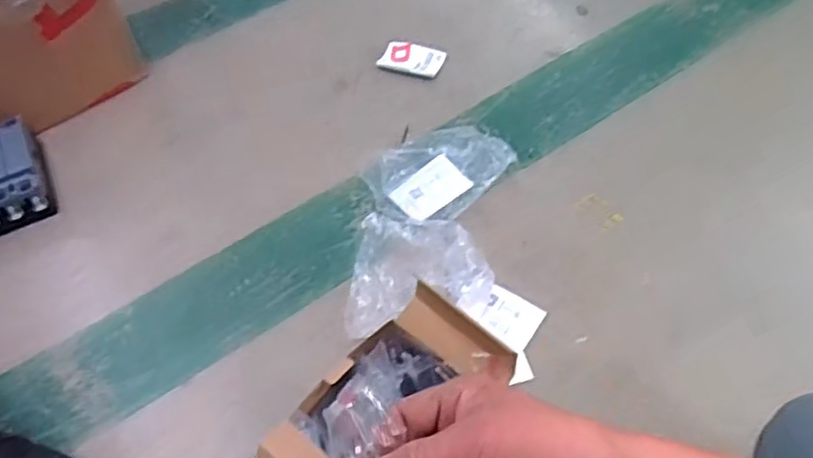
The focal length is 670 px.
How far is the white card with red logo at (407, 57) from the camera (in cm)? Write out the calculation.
Edges: (383, 52), (443, 65)
True span ≈ 10.6 cm
Span in the image = √((443 − 383)² + (65 − 52)²) = 61 px
Depth = focal length × true span ÷ span in the image = 670 × 10.6 ÷ 61 = 116.4 cm
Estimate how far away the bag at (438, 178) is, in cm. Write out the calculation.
Edges: (375, 205), (510, 146)
True span ≈ 21.7 cm
Span in the image = √((510 − 375)² + (205 − 146)²) = 147 px
Depth = focal length × true span ÷ span in the image = 670 × 21.7 ÷ 147 = 98.9 cm
